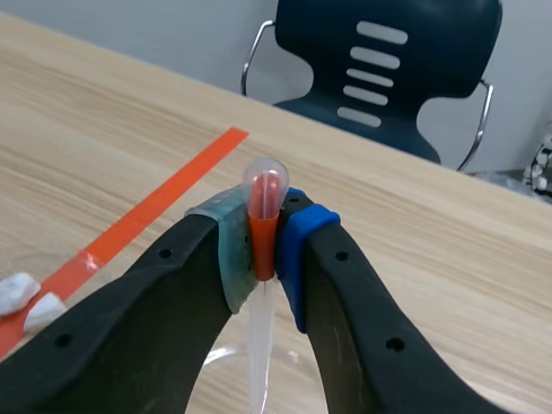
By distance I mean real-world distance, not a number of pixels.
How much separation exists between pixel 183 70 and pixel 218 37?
122mm

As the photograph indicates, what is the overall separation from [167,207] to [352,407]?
11.03 inches

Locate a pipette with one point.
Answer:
(259,343)

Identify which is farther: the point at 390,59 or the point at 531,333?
the point at 390,59

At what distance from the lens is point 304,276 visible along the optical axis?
0.10 metres

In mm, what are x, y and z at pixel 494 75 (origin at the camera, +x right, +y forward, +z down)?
(655, 1262, -396)

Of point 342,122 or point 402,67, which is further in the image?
point 342,122

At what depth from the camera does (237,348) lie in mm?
250

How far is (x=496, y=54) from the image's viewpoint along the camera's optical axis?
47.61 inches

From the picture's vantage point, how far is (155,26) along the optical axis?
1014 millimetres

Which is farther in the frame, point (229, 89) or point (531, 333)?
point (229, 89)

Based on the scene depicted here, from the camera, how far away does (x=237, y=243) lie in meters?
0.11

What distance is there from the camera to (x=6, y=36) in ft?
1.66

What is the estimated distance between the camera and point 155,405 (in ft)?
0.27

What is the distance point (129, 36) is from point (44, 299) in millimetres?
917

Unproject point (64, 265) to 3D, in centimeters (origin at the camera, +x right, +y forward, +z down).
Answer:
(-12.9, 28.0, 3.6)

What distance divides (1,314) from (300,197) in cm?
20.8

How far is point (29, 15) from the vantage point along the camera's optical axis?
96.1 cm
